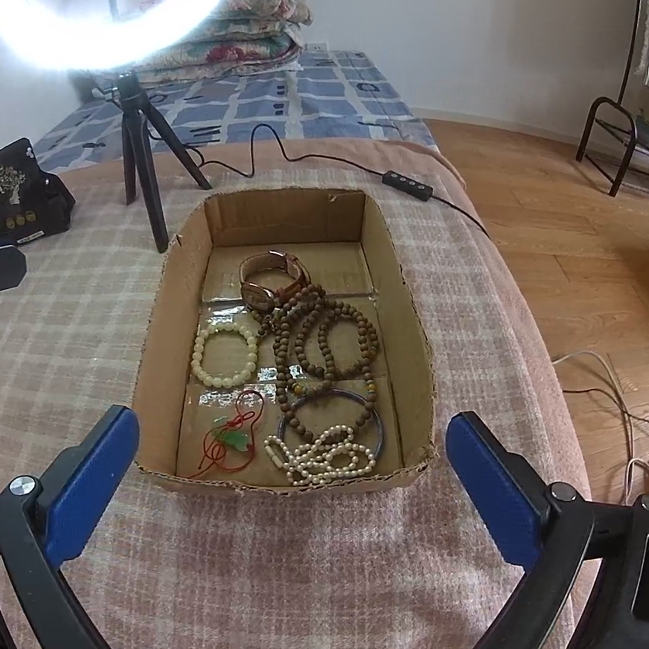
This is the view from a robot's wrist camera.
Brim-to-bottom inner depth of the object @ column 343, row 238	57 mm
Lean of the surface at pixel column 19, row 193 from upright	12°
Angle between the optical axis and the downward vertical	39°
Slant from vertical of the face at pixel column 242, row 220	8°
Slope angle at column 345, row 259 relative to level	0°
